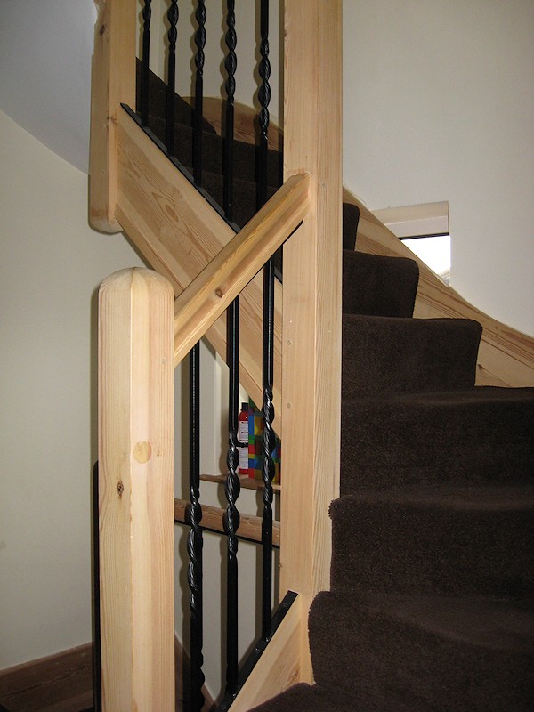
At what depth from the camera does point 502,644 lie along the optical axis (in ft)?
3.18

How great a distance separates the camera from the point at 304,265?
1.20 m

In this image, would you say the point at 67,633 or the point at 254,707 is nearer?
the point at 254,707

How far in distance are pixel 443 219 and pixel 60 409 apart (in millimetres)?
1793

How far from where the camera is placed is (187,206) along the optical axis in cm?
150

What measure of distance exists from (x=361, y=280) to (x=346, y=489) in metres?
0.74

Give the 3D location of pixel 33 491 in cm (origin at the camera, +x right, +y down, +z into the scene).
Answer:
(-99, 58, 247)

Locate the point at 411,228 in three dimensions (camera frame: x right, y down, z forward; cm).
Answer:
(57, -51, 231)

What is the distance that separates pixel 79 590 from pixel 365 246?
76.8 inches

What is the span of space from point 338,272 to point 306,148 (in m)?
0.27

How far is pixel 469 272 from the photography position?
2143 millimetres

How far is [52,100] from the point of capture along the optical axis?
2.17m

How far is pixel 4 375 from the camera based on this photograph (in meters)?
2.40

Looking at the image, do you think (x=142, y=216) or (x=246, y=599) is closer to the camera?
(x=142, y=216)

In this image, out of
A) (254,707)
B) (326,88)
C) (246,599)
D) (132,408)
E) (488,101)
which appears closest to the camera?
(132,408)

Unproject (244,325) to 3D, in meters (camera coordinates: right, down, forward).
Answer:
(-0.05, -0.07, 1.38)

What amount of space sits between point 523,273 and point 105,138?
1.46 meters

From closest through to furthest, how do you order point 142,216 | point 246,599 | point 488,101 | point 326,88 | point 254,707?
1. point 254,707
2. point 326,88
3. point 142,216
4. point 488,101
5. point 246,599

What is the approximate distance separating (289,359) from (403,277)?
959mm

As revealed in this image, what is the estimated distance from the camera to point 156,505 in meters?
0.78

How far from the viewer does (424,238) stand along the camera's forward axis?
232 cm

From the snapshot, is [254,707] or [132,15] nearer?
[254,707]

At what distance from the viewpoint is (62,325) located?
2.58 m
